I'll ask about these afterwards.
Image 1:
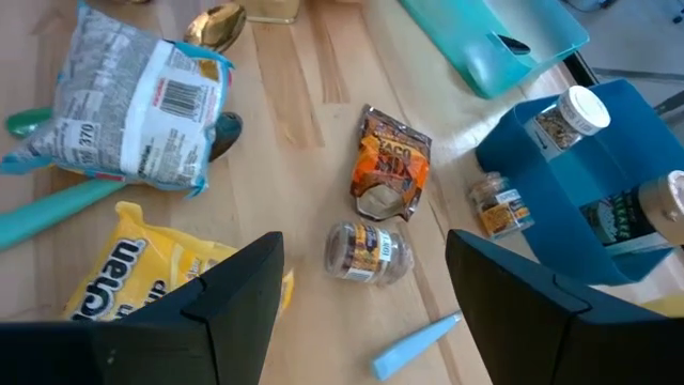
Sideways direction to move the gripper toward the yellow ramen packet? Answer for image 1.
Left

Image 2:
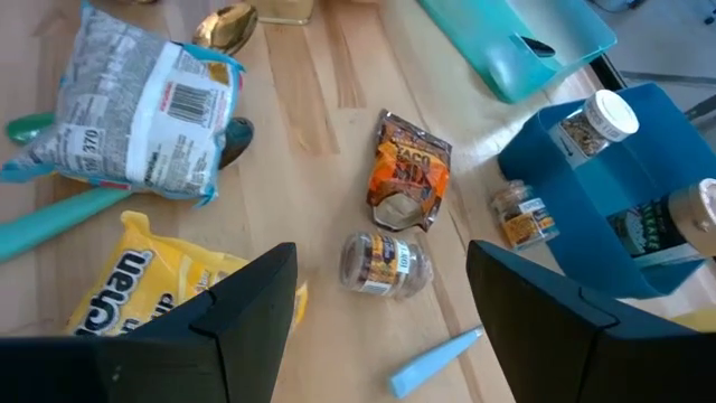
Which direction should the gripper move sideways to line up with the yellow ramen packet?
Left

